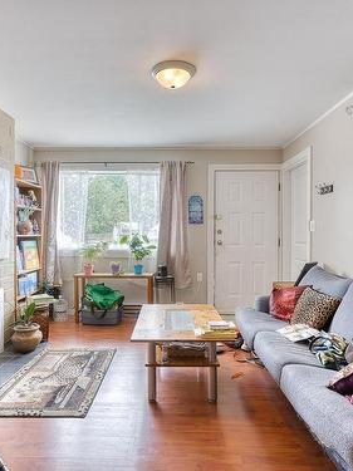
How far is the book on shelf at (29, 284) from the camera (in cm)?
439.6
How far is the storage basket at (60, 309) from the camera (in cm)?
498.8
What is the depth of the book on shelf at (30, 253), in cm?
457.6
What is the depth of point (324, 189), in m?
3.853
